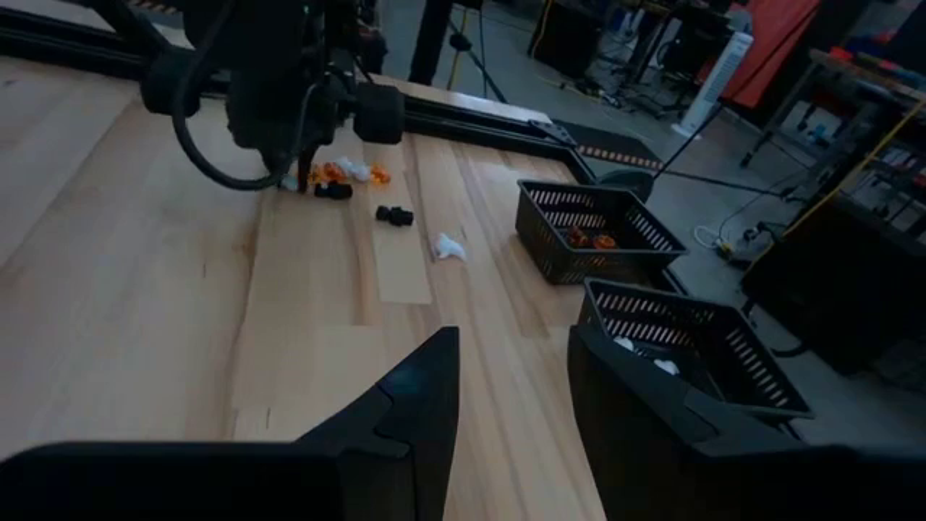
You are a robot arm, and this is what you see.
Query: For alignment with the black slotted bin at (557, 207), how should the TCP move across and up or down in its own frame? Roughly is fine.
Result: Right: 9 cm, down: 7 cm.
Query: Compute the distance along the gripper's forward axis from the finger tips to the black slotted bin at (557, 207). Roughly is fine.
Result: Roughly 40 cm.
